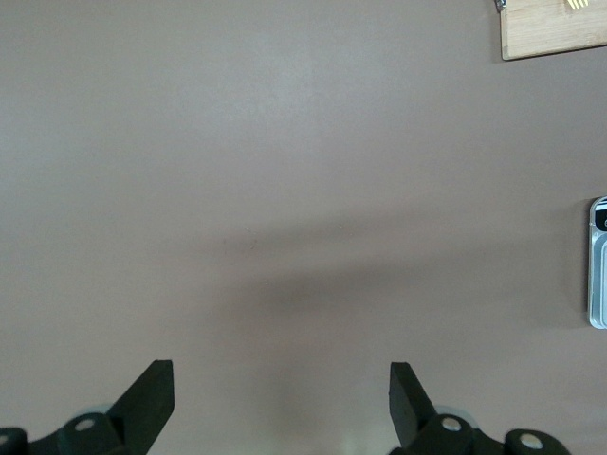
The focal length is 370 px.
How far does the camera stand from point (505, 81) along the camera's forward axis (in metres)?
0.486

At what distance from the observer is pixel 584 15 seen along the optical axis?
0.464 metres

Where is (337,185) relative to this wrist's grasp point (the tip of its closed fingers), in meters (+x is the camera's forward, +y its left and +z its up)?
(0.353, -0.053, 0.127)

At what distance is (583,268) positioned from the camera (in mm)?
547

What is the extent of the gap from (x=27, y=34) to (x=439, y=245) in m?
0.622

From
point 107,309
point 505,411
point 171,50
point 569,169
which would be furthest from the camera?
point 505,411

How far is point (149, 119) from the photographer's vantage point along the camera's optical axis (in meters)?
0.495

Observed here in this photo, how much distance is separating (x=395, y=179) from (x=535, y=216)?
0.698 feet

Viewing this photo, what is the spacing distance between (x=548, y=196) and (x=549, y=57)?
0.611 feet

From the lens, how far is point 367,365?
0.582m

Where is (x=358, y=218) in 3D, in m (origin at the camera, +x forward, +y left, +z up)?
(0.528, -0.075, 0.019)

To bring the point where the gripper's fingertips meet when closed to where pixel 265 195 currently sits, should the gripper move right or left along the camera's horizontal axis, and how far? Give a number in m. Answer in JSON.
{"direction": "left", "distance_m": 0.048}

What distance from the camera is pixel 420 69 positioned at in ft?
1.582

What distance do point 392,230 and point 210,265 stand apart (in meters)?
0.272

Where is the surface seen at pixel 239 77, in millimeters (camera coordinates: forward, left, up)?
(483, 88, 204)

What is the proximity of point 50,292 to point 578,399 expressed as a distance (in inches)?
33.62

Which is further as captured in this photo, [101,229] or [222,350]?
[222,350]

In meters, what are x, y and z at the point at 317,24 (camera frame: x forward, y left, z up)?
(0.469, -0.014, 0.267)

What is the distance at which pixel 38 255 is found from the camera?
53.9cm

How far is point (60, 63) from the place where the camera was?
478 millimetres

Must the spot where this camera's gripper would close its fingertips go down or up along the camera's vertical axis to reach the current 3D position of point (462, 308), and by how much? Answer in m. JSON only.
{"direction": "down", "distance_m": 0.056}

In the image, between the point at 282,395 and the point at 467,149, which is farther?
the point at 282,395

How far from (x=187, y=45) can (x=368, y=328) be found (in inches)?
18.69

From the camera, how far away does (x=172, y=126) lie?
49.7cm

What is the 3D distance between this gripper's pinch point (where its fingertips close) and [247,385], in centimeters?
47.3

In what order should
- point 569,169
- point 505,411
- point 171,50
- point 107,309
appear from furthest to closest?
point 505,411 → point 107,309 → point 569,169 → point 171,50
